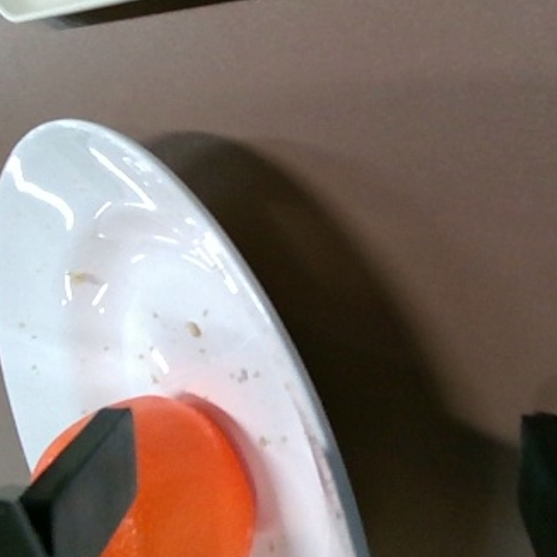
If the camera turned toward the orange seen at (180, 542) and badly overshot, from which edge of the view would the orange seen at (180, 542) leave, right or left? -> Right.
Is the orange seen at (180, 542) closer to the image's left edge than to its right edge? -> Yes.
